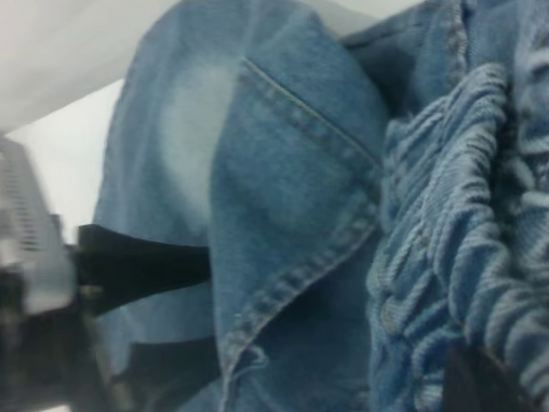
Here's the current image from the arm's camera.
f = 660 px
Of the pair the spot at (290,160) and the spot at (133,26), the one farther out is the spot at (133,26).
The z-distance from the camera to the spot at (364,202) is 269 mm.
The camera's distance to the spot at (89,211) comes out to 587 mm.
